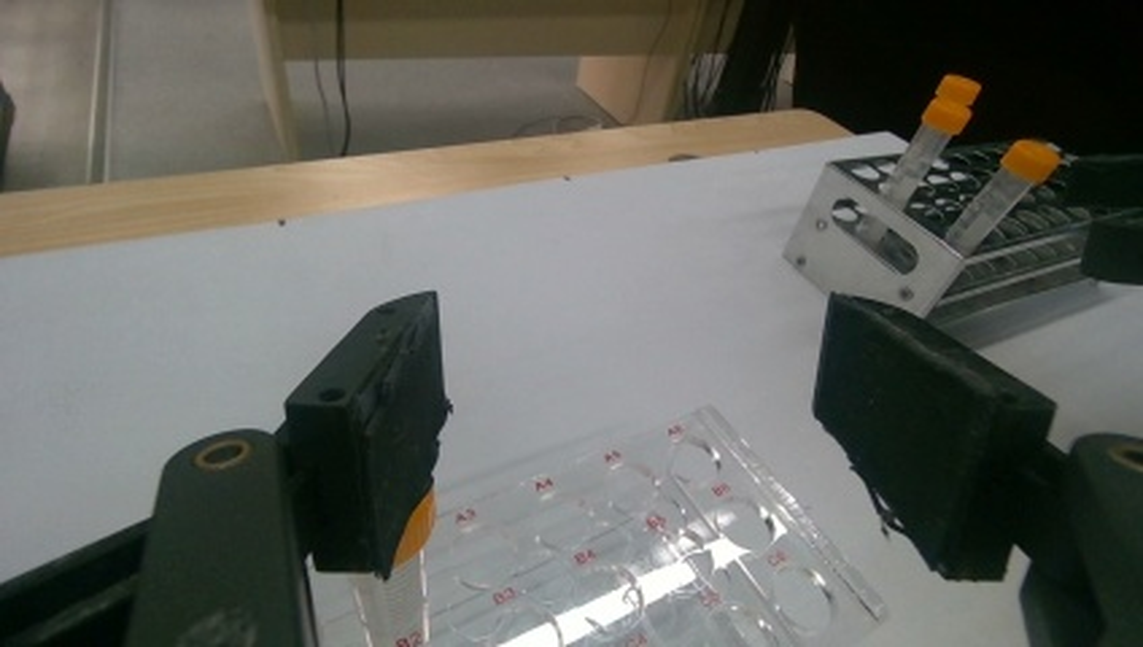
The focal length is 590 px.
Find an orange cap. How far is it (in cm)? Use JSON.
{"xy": [1031, 157], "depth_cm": 27.3}
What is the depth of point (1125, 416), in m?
0.341
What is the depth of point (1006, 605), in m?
0.241
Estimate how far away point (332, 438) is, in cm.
6.8
